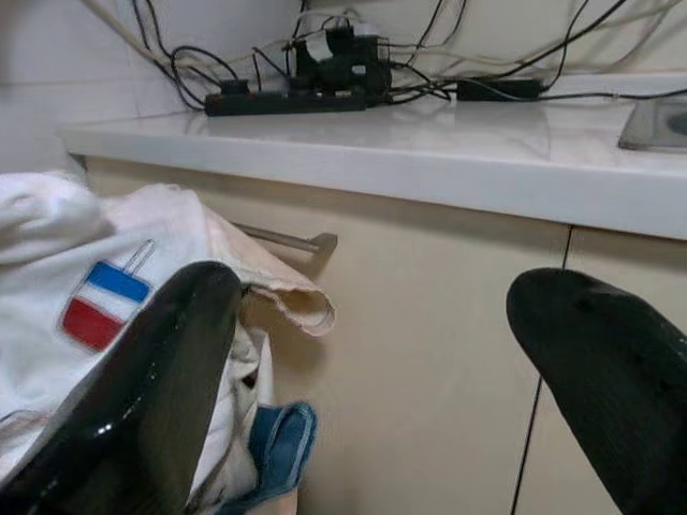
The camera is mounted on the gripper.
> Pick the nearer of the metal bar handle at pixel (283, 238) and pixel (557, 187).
That would be pixel (557, 187).
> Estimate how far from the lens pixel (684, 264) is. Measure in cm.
Somewhere near 22.6 centimeters.
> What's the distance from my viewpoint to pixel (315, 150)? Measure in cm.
Looks like 34.9 centimeters.
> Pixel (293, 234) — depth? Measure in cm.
Its depth is about 40.4 centimeters.
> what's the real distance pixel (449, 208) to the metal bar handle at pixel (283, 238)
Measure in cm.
It comes to 15.2 centimeters.
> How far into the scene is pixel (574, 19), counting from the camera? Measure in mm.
Looks like 620 millimeters.
